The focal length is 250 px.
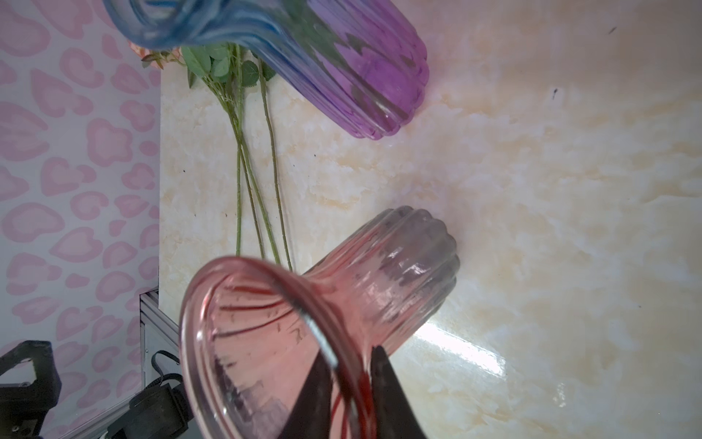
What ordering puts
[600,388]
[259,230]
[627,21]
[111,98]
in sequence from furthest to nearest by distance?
[111,98], [259,230], [600,388], [627,21]

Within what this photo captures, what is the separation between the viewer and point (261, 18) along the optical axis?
108 millimetres

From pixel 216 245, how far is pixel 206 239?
0.115 feet

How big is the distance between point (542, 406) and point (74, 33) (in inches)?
33.54

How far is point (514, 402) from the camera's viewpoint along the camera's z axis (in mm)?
240

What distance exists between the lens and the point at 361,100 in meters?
0.196

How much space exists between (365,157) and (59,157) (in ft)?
1.950

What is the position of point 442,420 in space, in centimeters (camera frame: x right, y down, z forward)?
(10.7, 21.2, 27.7)

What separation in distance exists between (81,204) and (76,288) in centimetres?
17.5

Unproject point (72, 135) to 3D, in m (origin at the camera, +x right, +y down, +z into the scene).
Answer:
(-0.531, -0.154, 0.471)

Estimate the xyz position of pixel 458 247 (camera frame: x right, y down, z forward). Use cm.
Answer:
(11.2, 2.6, 25.1)

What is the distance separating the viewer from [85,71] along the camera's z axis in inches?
18.21

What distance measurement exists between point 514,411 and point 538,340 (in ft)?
0.249

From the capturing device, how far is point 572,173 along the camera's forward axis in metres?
0.202

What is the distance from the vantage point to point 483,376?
0.826 ft

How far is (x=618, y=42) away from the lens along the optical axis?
0.598 ft

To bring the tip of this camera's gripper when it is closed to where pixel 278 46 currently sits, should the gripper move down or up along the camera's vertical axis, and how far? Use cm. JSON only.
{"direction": "up", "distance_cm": 13.8}

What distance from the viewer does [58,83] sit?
0.440 meters

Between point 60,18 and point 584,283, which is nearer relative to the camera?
point 584,283

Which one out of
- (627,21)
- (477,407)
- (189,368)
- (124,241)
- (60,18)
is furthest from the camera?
(124,241)

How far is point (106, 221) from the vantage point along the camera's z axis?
54.5 cm

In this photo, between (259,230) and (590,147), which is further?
(259,230)

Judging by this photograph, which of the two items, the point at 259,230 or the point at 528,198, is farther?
the point at 259,230

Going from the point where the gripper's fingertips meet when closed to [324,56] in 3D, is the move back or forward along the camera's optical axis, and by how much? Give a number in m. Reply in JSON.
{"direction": "forward", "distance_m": 0.055}

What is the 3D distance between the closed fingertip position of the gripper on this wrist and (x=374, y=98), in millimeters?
183

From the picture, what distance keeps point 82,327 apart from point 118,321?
0.063 m

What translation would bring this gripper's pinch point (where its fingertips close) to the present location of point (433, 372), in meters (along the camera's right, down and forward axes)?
(0.097, 0.110, 0.183)
